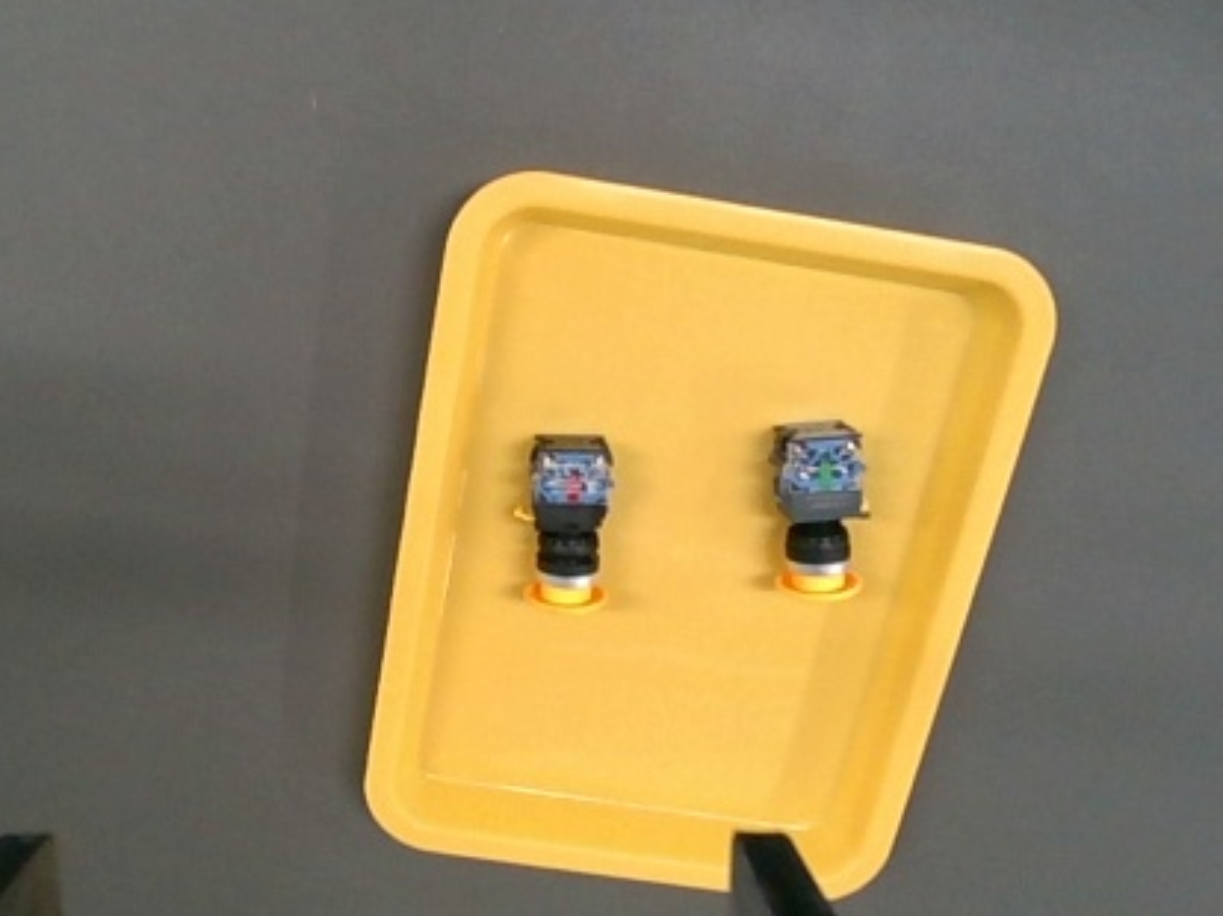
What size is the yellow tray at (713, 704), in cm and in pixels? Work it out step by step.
Actual size ≈ 26.5 cm
Edges: (408, 497), (970, 591)
Size in the image = √((970 − 408)² + (591 − 497)²) = 570 px
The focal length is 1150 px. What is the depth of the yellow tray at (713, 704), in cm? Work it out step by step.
Depth = focal length × actual size / size in the image = 1150 × 26.5 / 570 = 53.5 cm
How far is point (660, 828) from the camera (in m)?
0.593
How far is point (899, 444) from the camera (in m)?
0.535
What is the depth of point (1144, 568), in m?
0.553
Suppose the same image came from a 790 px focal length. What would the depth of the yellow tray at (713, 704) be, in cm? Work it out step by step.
Depth = focal length × actual size / size in the image = 790 × 26.5 / 570 = 36.7 cm
